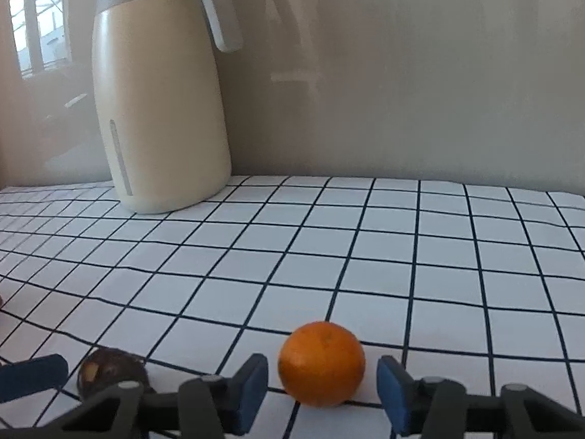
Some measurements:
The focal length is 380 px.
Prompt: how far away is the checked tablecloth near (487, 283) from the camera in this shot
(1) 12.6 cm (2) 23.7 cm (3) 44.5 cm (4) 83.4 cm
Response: 2

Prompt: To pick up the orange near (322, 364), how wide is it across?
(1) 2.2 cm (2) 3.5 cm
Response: 2

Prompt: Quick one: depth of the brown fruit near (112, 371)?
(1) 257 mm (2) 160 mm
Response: 2

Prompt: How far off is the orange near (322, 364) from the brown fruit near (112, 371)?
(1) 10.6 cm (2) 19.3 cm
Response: 1

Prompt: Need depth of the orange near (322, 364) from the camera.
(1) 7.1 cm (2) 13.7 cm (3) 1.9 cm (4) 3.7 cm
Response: 2

